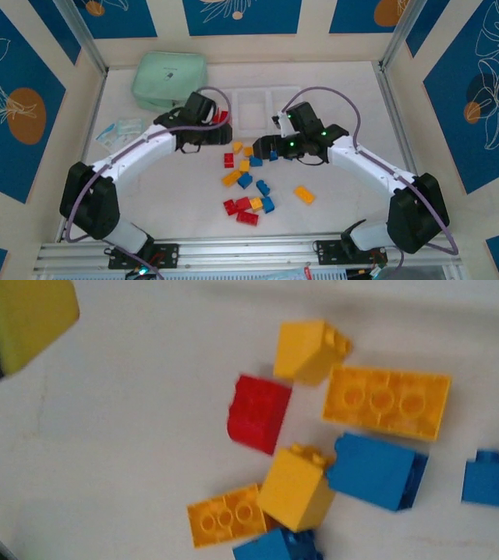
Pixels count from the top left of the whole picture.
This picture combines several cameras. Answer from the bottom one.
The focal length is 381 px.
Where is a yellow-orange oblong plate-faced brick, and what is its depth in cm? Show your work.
Pixel: (386, 401)
Edges: (327, 389), (444, 409)
Apparent size = √((444 − 327)² + (409 − 389)²) = 119 px
Physical size ≈ 6.4 cm
Depth = focal length × physical size / apparent size = 381 × 6.4 / 119 = 20.5 cm
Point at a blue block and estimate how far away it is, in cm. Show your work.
Pixel: (376, 472)
Edges: (336, 458), (417, 485)
Apparent size = √((417 − 336)² + (485 − 458)²) = 85 px
Physical size ≈ 4.6 cm
Depth = focal length × physical size / apparent size = 381 × 4.6 / 85 = 20.6 cm
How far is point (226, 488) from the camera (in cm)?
27.9
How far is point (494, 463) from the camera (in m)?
0.16
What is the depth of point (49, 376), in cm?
42.0
